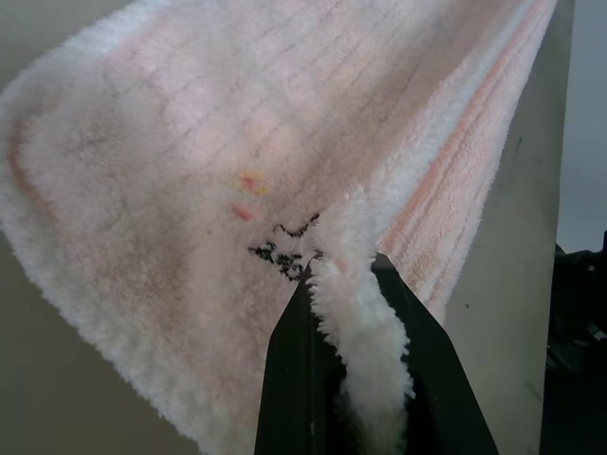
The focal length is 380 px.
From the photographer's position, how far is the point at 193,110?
0.396ft

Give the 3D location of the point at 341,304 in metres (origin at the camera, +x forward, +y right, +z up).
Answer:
(0.066, 0.007, -0.013)

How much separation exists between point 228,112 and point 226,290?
2.50 inches

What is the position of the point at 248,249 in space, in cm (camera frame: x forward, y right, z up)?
(11.4, -1.7, -0.6)

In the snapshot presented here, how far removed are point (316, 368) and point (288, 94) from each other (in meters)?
0.111

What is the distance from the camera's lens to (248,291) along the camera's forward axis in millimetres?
100

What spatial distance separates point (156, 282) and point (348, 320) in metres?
0.053

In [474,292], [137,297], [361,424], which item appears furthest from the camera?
[474,292]

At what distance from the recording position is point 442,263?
11.7 cm

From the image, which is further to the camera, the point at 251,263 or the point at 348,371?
the point at 251,263

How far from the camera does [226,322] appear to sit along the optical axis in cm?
9.4

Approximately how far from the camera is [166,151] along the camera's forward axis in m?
0.113

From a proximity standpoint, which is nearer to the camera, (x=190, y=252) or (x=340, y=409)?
(x=340, y=409)

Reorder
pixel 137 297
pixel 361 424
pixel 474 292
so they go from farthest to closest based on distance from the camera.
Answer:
pixel 474 292, pixel 137 297, pixel 361 424

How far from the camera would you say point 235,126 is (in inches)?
5.00

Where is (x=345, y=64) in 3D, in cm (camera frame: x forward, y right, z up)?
(15.9, 1.8, 7.0)

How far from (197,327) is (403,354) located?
52mm

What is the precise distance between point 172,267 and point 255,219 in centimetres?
3.3

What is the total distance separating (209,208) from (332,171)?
4.3 cm

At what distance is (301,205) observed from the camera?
0.121 meters

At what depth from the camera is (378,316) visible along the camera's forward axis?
6.4cm

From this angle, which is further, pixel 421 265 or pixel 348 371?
pixel 421 265

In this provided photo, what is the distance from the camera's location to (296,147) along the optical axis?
0.438 ft
